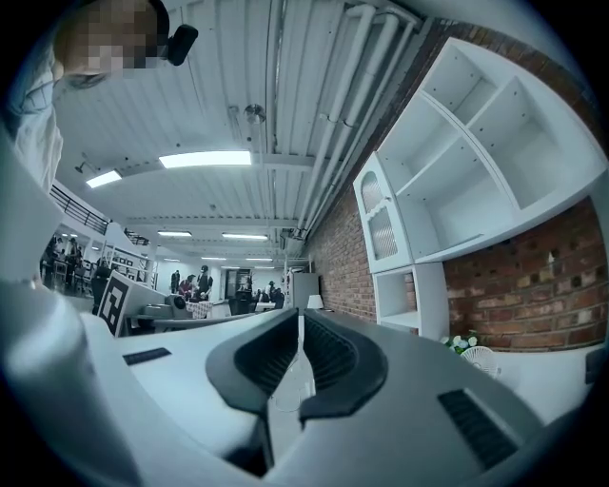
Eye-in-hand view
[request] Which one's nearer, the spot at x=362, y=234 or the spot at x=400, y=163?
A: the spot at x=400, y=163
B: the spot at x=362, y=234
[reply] A
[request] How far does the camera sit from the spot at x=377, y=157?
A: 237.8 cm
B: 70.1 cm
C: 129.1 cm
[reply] B
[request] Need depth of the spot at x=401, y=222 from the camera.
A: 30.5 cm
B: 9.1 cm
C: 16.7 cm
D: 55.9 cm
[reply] D
